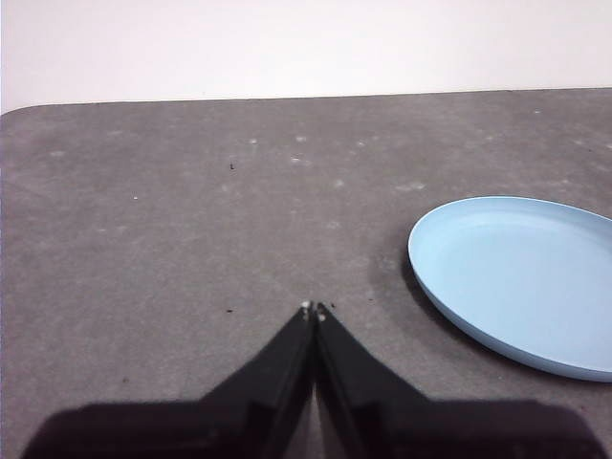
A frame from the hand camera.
### In this picture, how far from the camera is the spot at pixel x=171, y=364? [m]
~0.261 m

### Is the plate @ x=520, y=277 set back farther from the camera than the spot at pixel x=91, y=95? (yes/no)
no

### What's the range from the camera to the spot at pixel x=170, y=233? [m]
~0.379 m

